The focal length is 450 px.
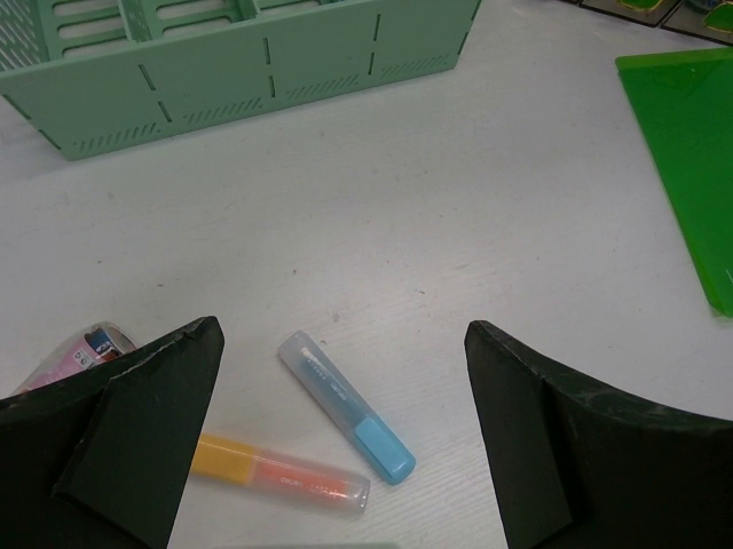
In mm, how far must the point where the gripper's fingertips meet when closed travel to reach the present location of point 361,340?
171

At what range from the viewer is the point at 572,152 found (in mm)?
377

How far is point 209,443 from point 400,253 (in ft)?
0.604

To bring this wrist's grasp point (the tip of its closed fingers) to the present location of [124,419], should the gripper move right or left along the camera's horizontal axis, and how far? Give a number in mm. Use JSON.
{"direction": "left", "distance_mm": 42}

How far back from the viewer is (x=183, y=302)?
12.42 inches

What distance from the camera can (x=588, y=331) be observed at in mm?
334

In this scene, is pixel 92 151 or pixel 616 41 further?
pixel 616 41

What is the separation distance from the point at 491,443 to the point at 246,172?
287 millimetres

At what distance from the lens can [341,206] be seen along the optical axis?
0.346 metres

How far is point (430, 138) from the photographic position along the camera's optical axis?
36.9 centimetres

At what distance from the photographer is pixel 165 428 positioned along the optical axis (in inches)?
4.32

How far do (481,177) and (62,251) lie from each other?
0.320 metres

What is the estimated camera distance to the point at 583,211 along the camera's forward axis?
0.362 m

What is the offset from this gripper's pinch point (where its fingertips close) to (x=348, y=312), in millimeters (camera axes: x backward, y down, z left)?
(-174, 8, 1)

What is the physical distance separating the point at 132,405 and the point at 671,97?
0.489m

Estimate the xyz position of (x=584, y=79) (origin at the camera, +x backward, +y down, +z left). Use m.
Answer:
(-0.400, -0.180, -0.204)

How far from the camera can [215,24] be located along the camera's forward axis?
38.0 centimetres

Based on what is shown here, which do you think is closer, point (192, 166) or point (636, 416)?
point (636, 416)

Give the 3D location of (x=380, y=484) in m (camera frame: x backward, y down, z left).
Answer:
(-0.293, 0.135, -0.015)

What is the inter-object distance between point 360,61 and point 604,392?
32.4 centimetres

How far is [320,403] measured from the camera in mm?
298

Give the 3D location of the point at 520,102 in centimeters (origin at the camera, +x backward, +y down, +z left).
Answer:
(-38.7, -15.3, -14.1)

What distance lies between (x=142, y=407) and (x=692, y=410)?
374 millimetres

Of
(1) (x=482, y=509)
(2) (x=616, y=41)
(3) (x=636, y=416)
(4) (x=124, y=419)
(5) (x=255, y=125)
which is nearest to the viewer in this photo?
(3) (x=636, y=416)

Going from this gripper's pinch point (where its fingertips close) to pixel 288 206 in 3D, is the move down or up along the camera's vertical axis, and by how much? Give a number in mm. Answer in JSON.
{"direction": "up", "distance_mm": 72}

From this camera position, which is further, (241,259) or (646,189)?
(646,189)

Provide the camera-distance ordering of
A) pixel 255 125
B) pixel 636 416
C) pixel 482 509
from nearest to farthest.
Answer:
pixel 636 416 → pixel 482 509 → pixel 255 125
